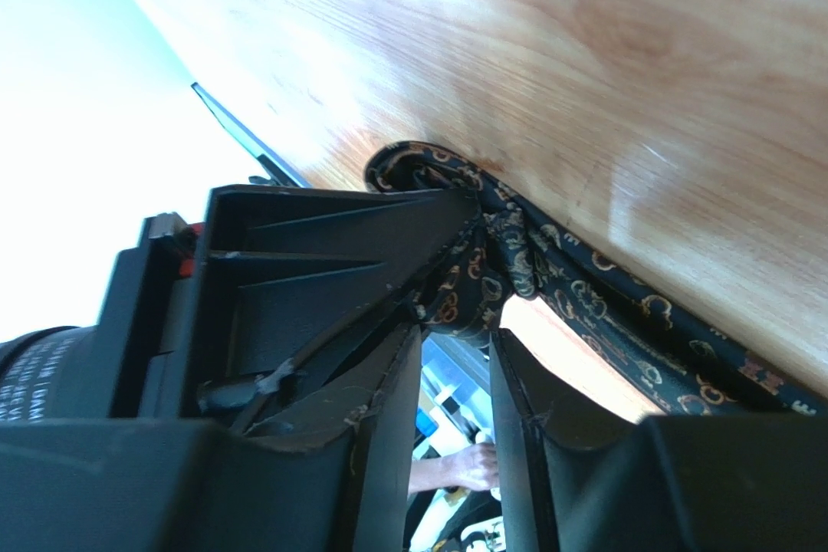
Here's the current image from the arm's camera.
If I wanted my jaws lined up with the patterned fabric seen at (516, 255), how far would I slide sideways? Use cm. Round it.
right: 2
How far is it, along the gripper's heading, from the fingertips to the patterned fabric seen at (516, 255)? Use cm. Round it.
2
